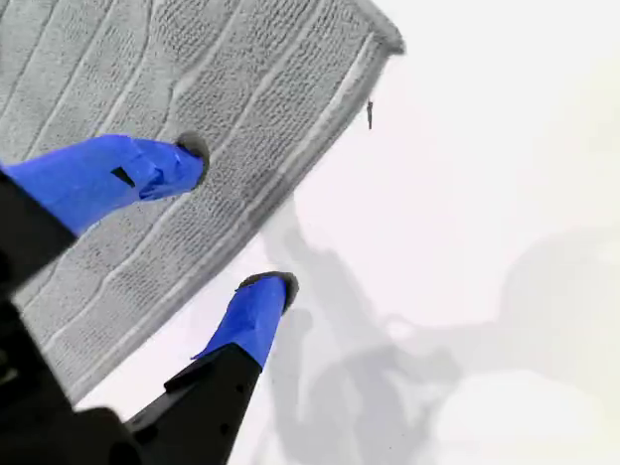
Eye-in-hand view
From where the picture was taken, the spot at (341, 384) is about 18.1 centimeters away.
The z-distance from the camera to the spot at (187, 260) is 20.0 centimeters.
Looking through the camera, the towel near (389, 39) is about 16.1 centimeters away.
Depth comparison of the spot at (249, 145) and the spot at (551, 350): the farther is the spot at (249, 145).
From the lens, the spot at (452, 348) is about 16.4 centimeters away.
